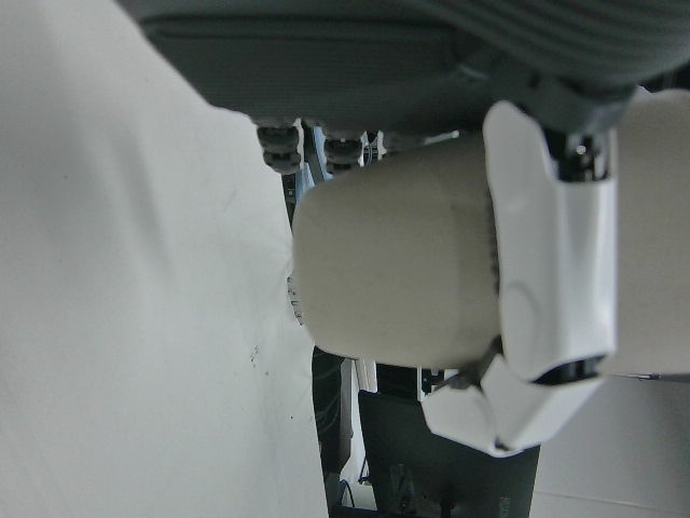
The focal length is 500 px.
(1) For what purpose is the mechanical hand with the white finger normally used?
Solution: It is normally used for grasping and handling objects.
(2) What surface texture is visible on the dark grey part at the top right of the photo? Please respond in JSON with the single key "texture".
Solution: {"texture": "ribbed"}
(3) Is pixel x=463, y=132 set back farther from the camera than pixel x=597, y=185? Reply YES or NO.
Solution: YES.
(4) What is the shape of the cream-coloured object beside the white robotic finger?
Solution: It is roughly cylindrical with rounded edges.
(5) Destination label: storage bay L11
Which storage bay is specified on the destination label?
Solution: Storage bay L11
(6) Find the distance between the spot at x=400, y=270 and the camera. Reply in plain English.
Solution: In camera coordinates, the spot at x=400, y=270 has a depth of 11.0 centimeters.
